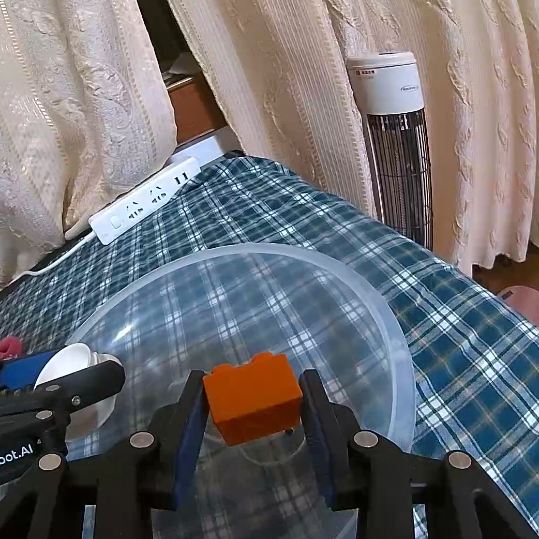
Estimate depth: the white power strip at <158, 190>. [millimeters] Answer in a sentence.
The white power strip at <158, 190> has a depth from the camera of 438 millimeters.
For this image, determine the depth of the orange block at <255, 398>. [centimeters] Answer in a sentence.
The camera sees the orange block at <255, 398> at a depth of 10.4 centimeters.
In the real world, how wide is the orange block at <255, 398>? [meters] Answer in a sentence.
The span of the orange block at <255, 398> from edge to edge is 0.031 meters.
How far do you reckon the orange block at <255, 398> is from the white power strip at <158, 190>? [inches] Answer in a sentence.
The segment joining the orange block at <255, 398> and the white power strip at <158, 190> has a length of 16.2 inches.
